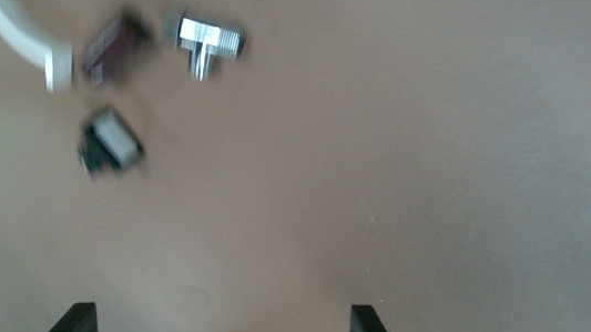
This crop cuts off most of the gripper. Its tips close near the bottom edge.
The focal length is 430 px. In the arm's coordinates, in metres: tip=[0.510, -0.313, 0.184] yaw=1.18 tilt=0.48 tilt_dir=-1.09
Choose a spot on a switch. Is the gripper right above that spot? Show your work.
Switch: at (111, 142)
Where the gripper would land: (316, 142)
Gap right in the picture ≈ -0.168 m
Gap up in the picture ≈ -0.009 m
Picture right, in the arm's axes = (cos(yaw), sin(yaw)) = (cos(1.18), sin(1.18)) = (0.381, 0.925)
Picture up, in the arm's axes = (-sin(yaw), cos(yaw)) = (-0.925, 0.381)
Move = gap right × picture right + gap up × picture up = -0.168 × (0.381, 0.925) + (-0.009) × (-0.925, 0.381) = (-0.056, -0.159) m
New position = tip + move = (0.510, -0.313) + (-0.056, -0.159) = (0.454, -0.472) m
Distance to move = √((-0.056)² + (-0.159)²) = 0.169 m
Lined up (within 0.02 m)? 0.169 ≥ 0.02, so no
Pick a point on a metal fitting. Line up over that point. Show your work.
Metal fitting: at (205, 42)
Where the gripper would land: (316, 142)
Gap right in the picture ≈ -0.080 m
Gap up in the picture ≈ 0.074 m
Picture right, in the arm's axes = (cos(yaw), sin(yaw)) = (cos(1.18), sin(1.18)) = (0.381, 0.925)
Picture up, in the arm's axes = (-sin(yaw), cos(yaw)) = (-0.925, 0.381)
Move = gap right × picture right + gap up × picture up = -0.080 × (0.381, 0.925) + 0.074 × (-0.925, 0.381) = (-0.099, -0.046) m
New position = tip + move = (0.510, -0.313) + (-0.099, -0.046) = (0.411, -0.359) m
Distance to move = √((-0.099)² + (-0.046)²) = 0.109 m
Already lined up (within 0.02 m)? 0.109 ≥ 0.02, so no
